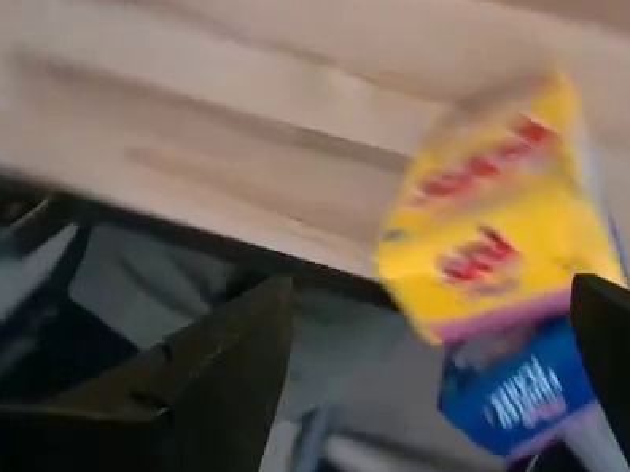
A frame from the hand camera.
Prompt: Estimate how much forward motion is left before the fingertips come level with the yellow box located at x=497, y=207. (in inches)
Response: Looks like 1.9 inches.

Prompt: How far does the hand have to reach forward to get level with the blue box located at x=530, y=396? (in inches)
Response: 1.9 inches along the approach axis.

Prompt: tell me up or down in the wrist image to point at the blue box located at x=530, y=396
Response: Down, in the camera frame.

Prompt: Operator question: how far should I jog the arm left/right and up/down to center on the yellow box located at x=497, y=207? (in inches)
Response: Shift it 0.8 inches right and 0.1 inches up.

